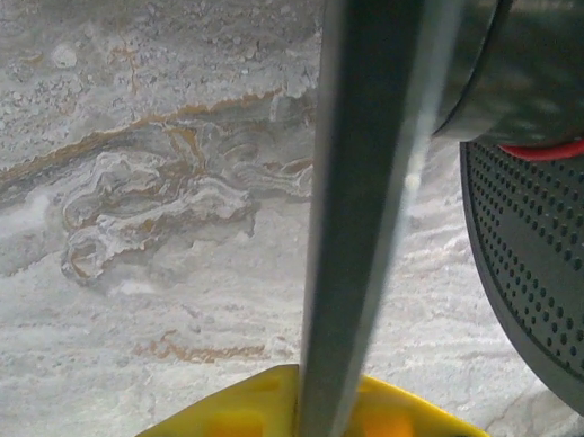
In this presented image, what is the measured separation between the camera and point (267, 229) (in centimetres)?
22.4

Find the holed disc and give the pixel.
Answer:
(566, 281)

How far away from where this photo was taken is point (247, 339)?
244 millimetres

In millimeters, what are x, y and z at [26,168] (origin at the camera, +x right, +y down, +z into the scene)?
(-127, -24, 213)

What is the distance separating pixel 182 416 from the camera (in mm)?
70

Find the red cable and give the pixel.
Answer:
[582,149]

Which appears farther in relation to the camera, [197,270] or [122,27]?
[197,270]

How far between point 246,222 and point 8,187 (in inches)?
4.59

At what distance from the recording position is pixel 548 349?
0.13 m

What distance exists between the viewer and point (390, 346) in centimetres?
24.7

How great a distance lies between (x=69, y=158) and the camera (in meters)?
0.21

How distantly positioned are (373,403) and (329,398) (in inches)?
0.73

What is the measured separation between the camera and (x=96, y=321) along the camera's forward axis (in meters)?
0.24

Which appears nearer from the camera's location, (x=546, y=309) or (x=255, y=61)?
(x=546, y=309)

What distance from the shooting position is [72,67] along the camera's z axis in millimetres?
199

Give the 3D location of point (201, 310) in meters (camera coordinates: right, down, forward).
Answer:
(-0.049, 0.049, 0.238)

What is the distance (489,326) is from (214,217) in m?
0.16

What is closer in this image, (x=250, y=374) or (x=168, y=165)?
(x=168, y=165)
